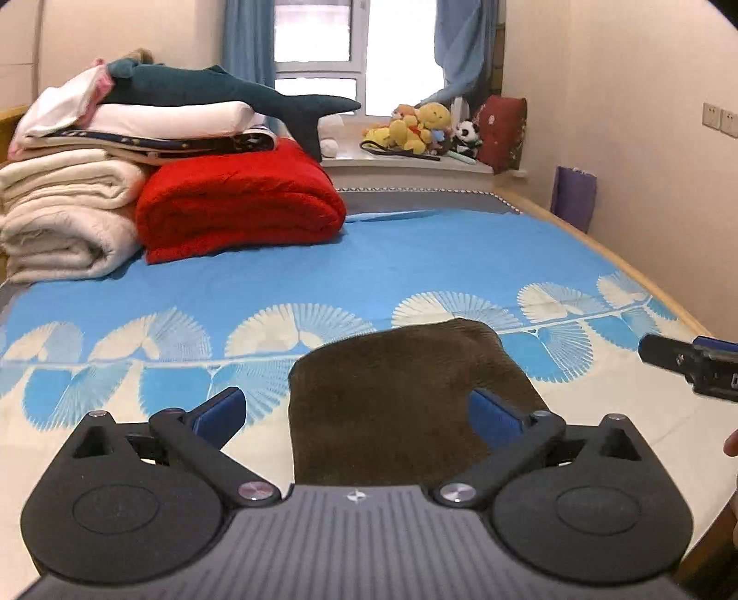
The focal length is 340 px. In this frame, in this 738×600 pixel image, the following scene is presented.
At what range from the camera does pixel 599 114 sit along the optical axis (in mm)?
1101

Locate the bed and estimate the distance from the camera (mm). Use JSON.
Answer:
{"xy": [415, 258], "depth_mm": 897}

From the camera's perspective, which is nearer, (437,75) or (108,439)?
(108,439)

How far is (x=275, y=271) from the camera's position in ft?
2.686

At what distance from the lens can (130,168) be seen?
2.450 ft

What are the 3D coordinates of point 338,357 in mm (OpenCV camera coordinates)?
(-30, 68, 453)

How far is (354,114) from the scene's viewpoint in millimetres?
2069

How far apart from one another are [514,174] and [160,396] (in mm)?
1679

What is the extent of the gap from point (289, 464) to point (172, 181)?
2.423 ft

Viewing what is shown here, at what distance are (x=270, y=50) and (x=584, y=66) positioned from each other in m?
1.698

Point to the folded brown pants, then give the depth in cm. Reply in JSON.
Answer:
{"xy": [396, 393], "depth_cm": 41.5}

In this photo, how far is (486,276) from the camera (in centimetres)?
82.3

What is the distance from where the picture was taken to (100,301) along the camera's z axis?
2.193 feet

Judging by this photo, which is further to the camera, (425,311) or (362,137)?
(362,137)

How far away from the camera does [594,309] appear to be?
27.62 inches

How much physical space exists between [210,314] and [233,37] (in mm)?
1718

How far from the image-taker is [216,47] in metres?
1.274

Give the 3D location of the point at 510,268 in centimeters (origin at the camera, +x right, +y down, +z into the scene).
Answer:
(40.8, -10.5, 86.9)

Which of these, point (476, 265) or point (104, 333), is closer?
point (104, 333)
